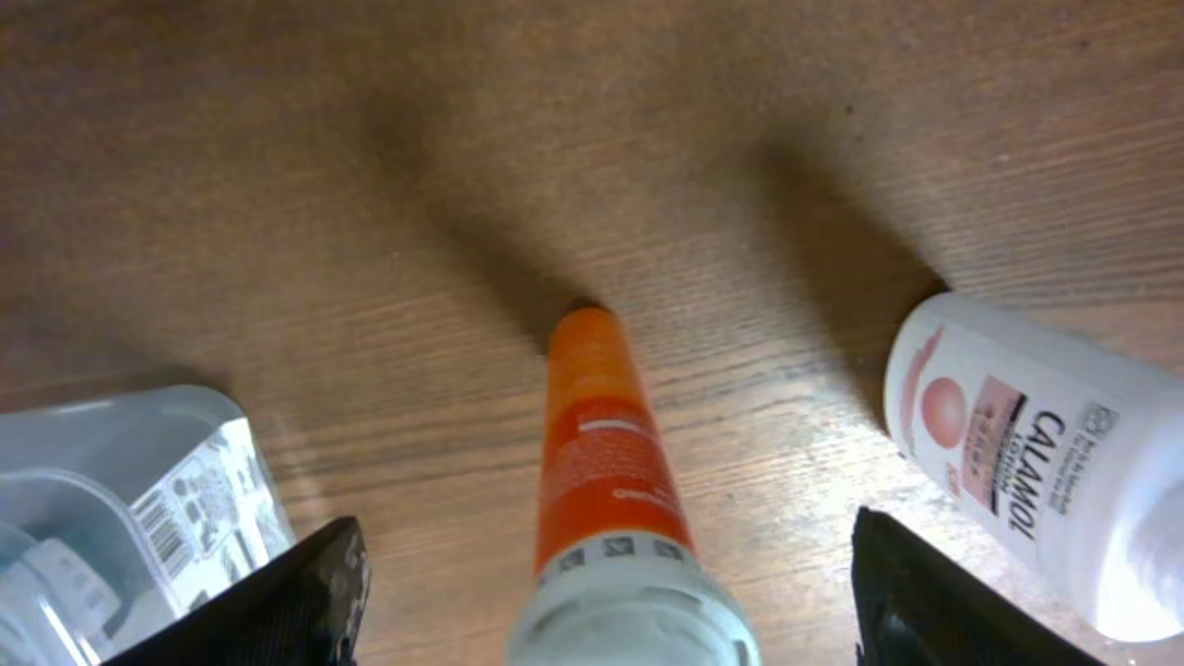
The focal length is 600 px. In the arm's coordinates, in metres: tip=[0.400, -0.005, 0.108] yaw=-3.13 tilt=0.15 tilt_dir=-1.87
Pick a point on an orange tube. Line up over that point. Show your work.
Orange tube: pixel (611, 493)
Spot straight below the gripper: (585, 551)
Offset right in the picture ≈ 0.004 m
Offset up in the picture ≈ 0.010 m
Picture right, in the arm's axes = (cos(yaw), sin(yaw)) = (cos(-3.13), sin(-3.13)) = (-1.000, -0.012)
Picture up, in the arm's axes = (-sin(yaw), cos(yaw)) = (0.012, -1.000)
Move = offset right × picture right + offset up × picture up = 0.004 × (-1.000, -0.012) + 0.010 × (0.012, -1.000) = (-0.004, -0.010) m
New position = tip + move = (0.400, -0.005) + (-0.004, -0.010) = (0.396, -0.015) m
Distance to move = √((-0.004)² + (-0.010)²) = 0.011 m
Lined up before the move (within 0.02 m)? 0.011 < 0.02, so yes
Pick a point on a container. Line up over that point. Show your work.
Container: pixel (1038, 422)
Spot straight below the gripper: (585, 551)
Offset right in the picture ≈ 0.112 m
Offset up in the picture ≈ -0.001 m
Picture right, in the arm's axes = (cos(yaw), sin(yaw)) = (cos(-3.13), sin(-3.13)) = (-1.000, -0.012)
Picture up, in the arm's axes = (-sin(yaw), cos(yaw)) = (0.012, -1.000)
Move = offset right × picture right + offset up × picture up = 0.112 × (-1.000, -0.012) + (-0.001) × (0.012, -1.000) = (-0.112, 0.000) m
New position = tip + move = (0.400, -0.005) + (-0.112, 0.000) = (0.288, -0.005) m
Distance to move = √((-0.112)² + 0.000²) = 0.112 m
Lined up before the move (within 0.02 m)? 0.112 ≥ 0.02, so no
